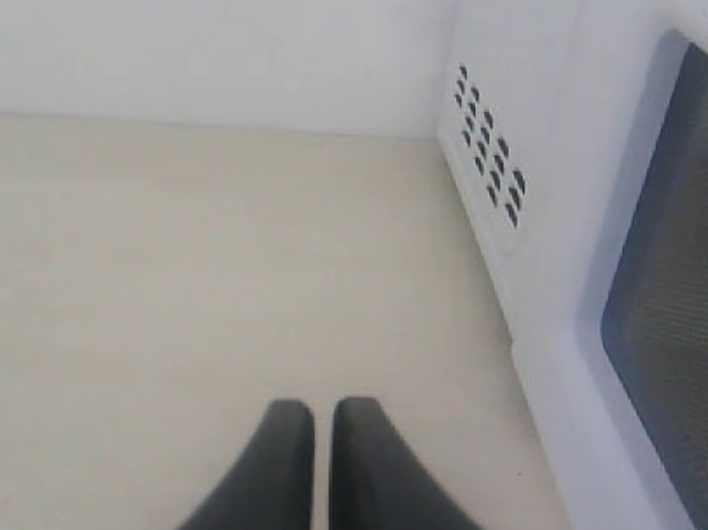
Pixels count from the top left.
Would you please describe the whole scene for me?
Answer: The view looks across a bare, pale beige surface towards a plain white wall or panel at the back. On the right stands a white panel with a cluster of dark holes and a dark, recessed area at the edge of the picture. Two dark gripper fingers reach in from the bottom.
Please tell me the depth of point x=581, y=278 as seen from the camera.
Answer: Roughly 38.3 centimetres
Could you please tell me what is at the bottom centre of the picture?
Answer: It is a pair of dark gripper fingers.
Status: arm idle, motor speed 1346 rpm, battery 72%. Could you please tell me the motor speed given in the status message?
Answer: 1346 rpm
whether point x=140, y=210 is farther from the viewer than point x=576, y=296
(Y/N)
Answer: Y
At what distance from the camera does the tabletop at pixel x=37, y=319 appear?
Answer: Roughly 43.7 centimetres
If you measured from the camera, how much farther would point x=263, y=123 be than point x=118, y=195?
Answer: Roughly 9.2 centimetres
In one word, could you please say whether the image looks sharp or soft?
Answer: Soft
